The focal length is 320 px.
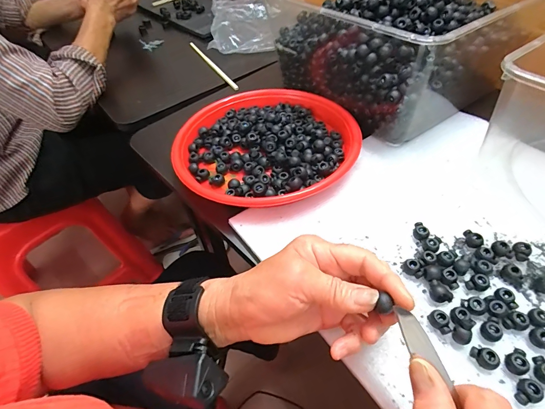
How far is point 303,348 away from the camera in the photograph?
0.906m

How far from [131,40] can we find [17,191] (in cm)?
41.4

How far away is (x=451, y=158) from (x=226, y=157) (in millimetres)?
286

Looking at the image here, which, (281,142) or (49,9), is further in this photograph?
(49,9)

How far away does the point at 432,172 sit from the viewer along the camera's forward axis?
39.4cm

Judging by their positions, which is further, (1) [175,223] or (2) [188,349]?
(1) [175,223]

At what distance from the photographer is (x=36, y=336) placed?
0.289 metres

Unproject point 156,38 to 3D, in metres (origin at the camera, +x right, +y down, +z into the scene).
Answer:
(-0.262, -0.376, 0.732)

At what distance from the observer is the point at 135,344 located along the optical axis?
282mm

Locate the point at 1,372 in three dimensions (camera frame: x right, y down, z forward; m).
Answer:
(-0.203, 0.126, 0.242)

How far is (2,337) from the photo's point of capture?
9.91 inches

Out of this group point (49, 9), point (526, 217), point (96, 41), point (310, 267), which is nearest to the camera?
point (310, 267)

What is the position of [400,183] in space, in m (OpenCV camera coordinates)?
(0.154, -0.025, 0.388)

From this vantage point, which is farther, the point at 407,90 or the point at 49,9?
the point at 49,9

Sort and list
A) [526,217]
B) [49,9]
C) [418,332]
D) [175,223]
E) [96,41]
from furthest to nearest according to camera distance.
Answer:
[175,223], [49,9], [96,41], [526,217], [418,332]

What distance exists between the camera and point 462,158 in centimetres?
40.1

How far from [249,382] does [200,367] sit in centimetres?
78.1

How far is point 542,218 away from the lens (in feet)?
1.114

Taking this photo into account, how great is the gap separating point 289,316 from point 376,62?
307 mm

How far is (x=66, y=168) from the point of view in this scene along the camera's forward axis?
0.787m

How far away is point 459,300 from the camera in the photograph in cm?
29.0

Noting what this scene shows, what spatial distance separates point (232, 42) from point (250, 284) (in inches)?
22.68

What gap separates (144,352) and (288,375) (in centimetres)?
72.1
